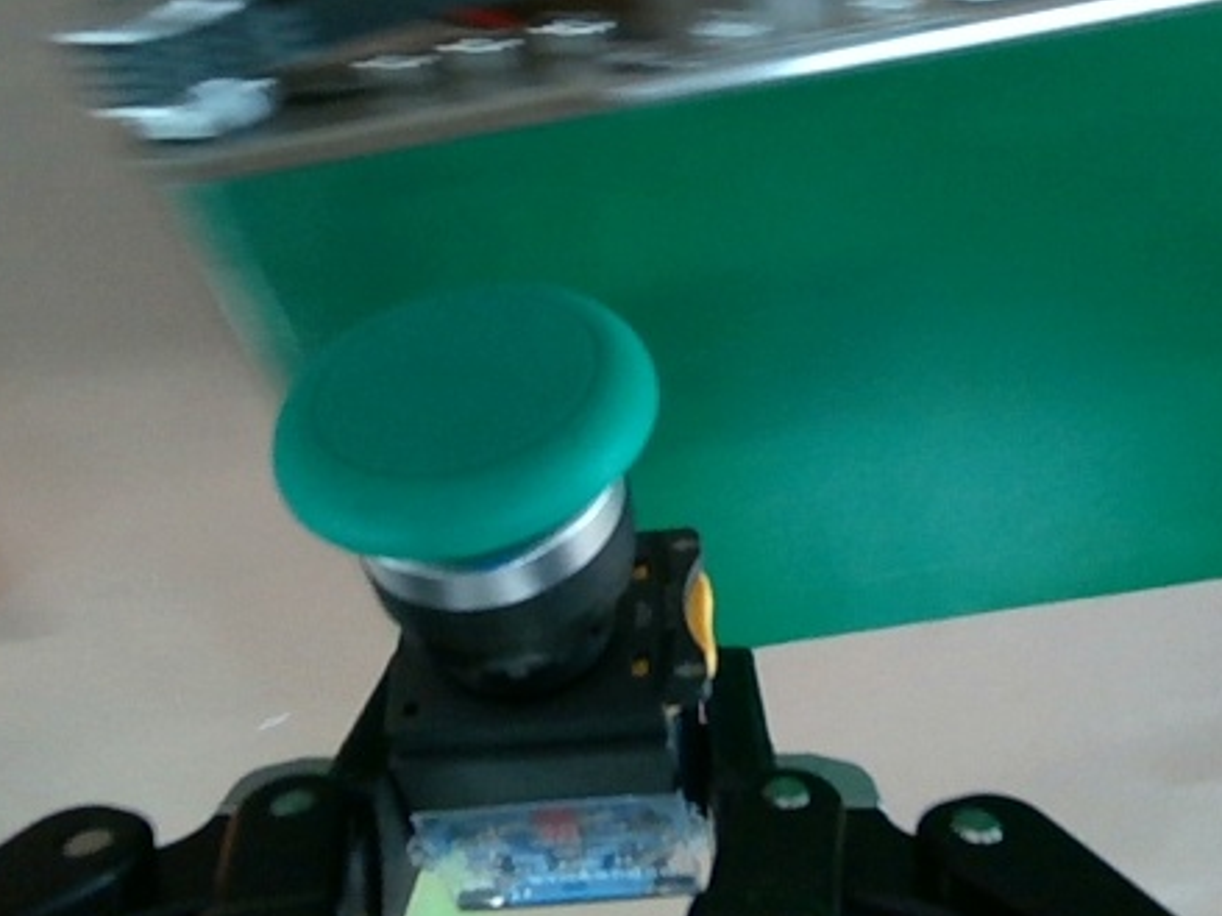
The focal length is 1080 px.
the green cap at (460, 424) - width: 4.1 cm
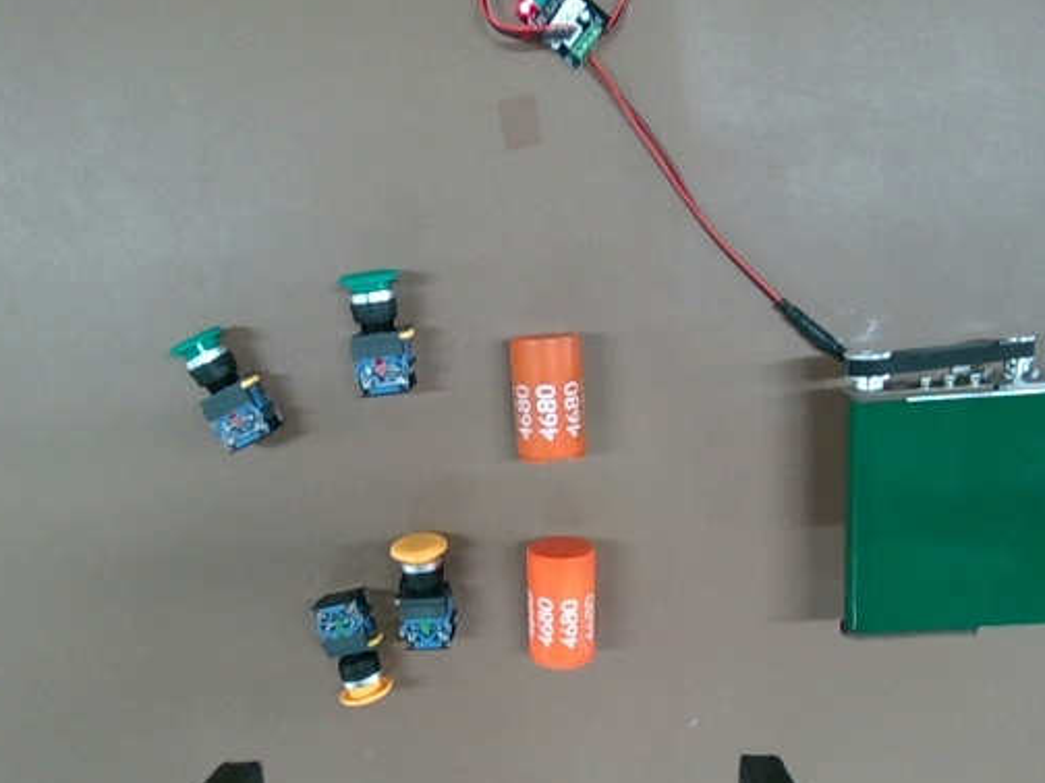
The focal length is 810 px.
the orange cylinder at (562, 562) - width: 4.5 cm
